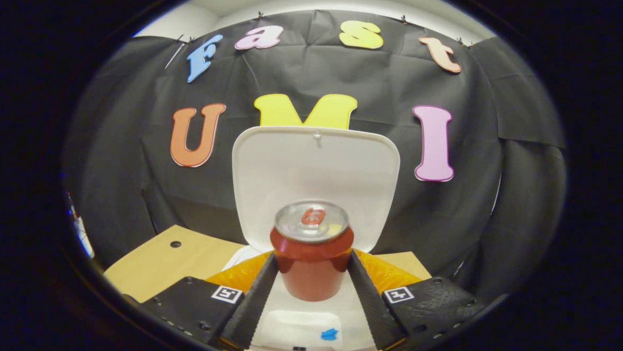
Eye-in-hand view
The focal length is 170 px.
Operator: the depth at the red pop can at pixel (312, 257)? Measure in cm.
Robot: 9.7 centimetres
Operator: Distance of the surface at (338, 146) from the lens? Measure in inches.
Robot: 7.0 inches
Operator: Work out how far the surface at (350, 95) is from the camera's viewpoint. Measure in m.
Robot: 0.507 metres
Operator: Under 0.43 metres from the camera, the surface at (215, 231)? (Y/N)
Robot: N
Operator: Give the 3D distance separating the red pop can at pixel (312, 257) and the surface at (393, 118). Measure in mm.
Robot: 561 millimetres
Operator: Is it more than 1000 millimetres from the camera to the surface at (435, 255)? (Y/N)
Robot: N
